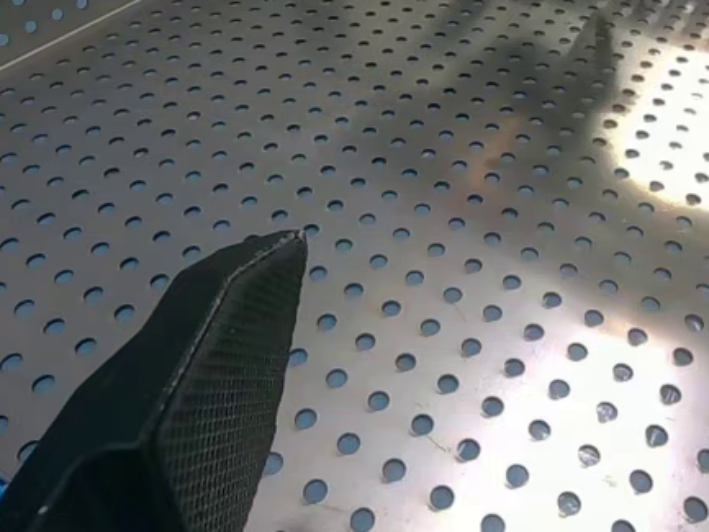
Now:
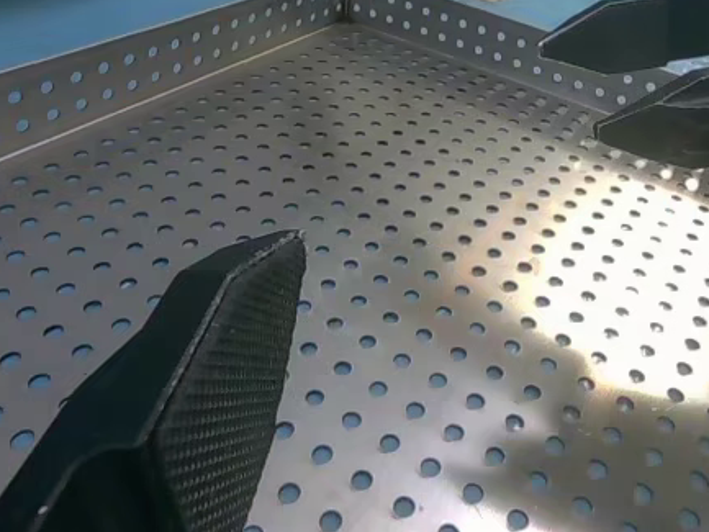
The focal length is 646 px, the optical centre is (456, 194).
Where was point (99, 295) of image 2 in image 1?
[119, 165]
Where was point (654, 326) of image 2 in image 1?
[635, 155]
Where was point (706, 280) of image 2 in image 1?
[689, 112]
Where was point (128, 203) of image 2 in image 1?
[137, 88]
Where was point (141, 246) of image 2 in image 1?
[152, 123]
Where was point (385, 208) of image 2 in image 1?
[376, 71]
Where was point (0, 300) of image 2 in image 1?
[34, 177]
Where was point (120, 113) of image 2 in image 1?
[121, 11]
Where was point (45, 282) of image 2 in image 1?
[70, 159]
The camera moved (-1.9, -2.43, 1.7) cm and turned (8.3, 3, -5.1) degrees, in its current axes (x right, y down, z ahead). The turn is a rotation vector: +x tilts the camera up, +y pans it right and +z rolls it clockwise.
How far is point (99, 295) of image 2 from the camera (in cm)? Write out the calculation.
Same point in image 1: (119, 165)
Lens distortion: small
Without the rotation = (119, 165) rotated by (-8.3, -3, 5.1) degrees = (74, 227)
Parallax in y = 227 - 295 = -68 px
Pixels from centre = 227 - 194 = 33 px
Depth = (focal length × move down - pixels from centre × move ahead) / parallax = (646 × (-2.43) - 33 × 1.7) / (-68) = (-1569.78 - 56.1) / (-68) = -1625.88 / (-68) = 23.9 cm
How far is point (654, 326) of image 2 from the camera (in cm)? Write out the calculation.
Same point in image 1: (635, 155)
Lens distortion: small
Without the rotation = (635, 155) rotated by (-8.3, -3, 5.1) degrees = (598, 263)
Parallax in y = 263 - 326 = -63 px
Pixels from centre = 263 - 194 = 69 px
Depth = (focal length × move down - pixels from centre × move ahead) / parallax = (646 × (-2.43) - 69 × 1.7) / (-63) = (-1569.78 - 117.3) / (-63) = -1687.08 / (-63) = 26.8 cm
